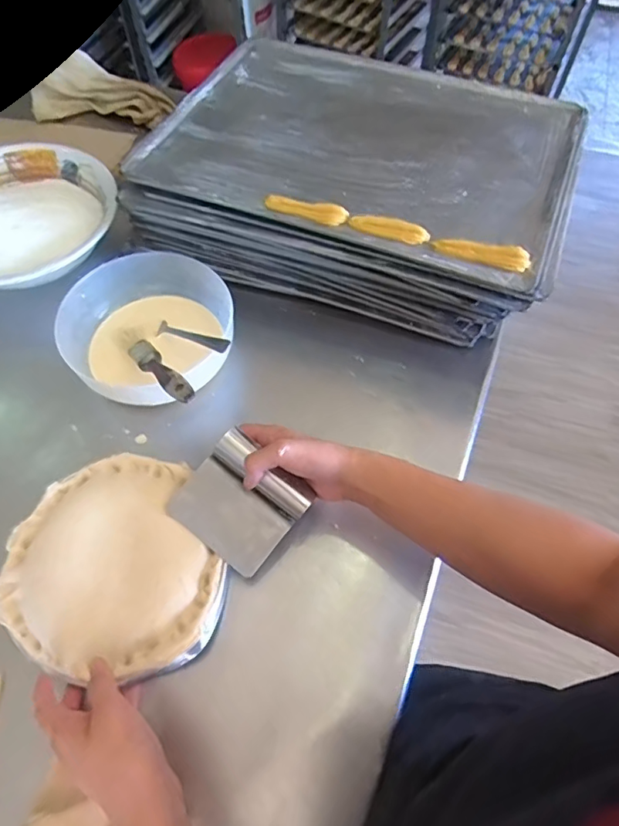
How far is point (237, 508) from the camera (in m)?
0.45
